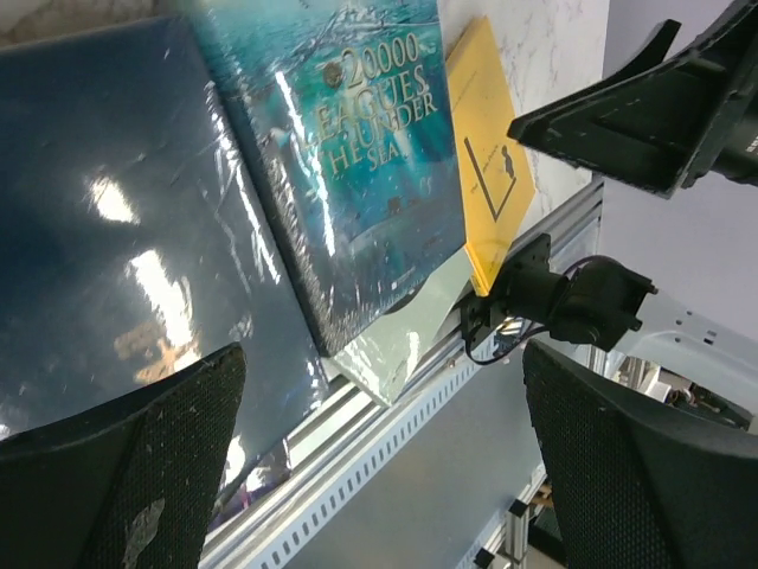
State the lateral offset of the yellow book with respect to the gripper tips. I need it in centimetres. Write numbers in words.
right by eleven centimetres
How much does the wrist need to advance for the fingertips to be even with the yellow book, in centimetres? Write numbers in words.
twenty-nine centimetres
